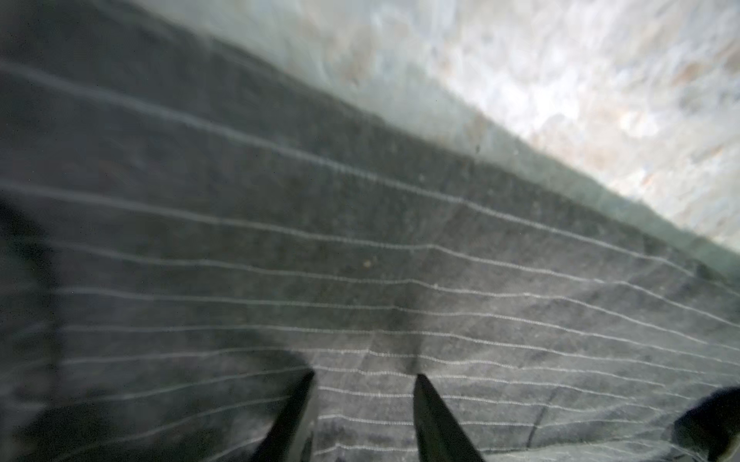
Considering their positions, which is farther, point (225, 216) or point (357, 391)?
point (357, 391)

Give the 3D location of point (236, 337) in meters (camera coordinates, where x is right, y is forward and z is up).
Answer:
(-0.035, 0.072, -0.026)

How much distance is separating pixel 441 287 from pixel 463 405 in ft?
0.25

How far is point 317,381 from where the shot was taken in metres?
0.09

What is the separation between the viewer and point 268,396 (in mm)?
92

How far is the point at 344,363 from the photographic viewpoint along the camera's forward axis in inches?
3.63

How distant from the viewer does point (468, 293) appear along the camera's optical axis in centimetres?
9.2

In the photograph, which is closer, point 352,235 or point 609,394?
point 352,235

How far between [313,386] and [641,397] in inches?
8.77

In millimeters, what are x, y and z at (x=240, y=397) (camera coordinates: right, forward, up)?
(-41, 86, -50)

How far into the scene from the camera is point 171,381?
0.235 feet

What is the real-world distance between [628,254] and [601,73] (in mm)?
70

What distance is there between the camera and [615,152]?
0.08m

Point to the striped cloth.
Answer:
[280,240]

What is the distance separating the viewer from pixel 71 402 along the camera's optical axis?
0.198 ft

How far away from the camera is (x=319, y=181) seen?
56mm

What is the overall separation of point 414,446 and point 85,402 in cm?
13.1

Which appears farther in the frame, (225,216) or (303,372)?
(303,372)
